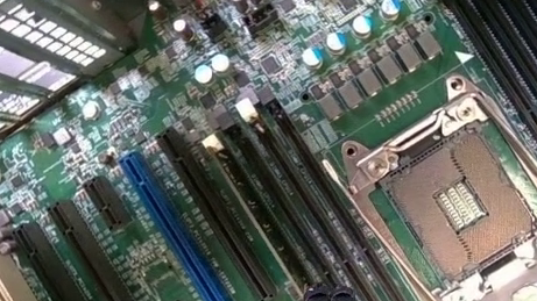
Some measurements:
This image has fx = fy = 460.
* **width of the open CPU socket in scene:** 7.6 centimeters
